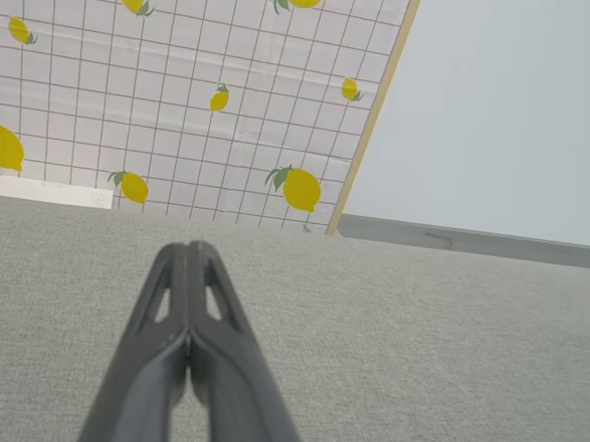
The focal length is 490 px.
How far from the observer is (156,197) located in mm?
953

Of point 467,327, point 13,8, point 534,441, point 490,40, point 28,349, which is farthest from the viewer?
point 490,40

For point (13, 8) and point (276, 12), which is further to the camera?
point (276, 12)

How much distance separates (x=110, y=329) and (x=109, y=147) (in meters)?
0.67

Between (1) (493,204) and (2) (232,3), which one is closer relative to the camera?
(2) (232,3)

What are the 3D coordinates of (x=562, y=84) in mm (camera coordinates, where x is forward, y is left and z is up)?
(1273, -583, 307)

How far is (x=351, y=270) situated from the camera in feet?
1.48

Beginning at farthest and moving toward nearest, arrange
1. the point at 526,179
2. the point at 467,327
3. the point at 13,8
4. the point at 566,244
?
the point at 566,244 > the point at 526,179 > the point at 13,8 > the point at 467,327

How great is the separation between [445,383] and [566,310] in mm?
210

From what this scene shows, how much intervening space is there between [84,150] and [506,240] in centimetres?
113.2

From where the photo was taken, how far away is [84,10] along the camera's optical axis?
2.486 ft

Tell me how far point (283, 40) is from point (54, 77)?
1.327ft

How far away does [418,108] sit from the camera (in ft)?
3.95

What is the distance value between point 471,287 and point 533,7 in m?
0.90

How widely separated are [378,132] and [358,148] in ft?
0.68

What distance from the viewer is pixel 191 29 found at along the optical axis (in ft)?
2.71

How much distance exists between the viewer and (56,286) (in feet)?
1.02

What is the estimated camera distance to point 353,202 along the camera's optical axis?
127.9 centimetres

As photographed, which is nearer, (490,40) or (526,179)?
(490,40)

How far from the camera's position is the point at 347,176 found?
103.7cm

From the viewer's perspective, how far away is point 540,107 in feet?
4.22

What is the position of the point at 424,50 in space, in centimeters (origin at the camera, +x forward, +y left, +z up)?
(113.7, -26.2, 36.1)

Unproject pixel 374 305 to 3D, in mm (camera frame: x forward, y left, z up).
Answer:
(405, -58, -65)
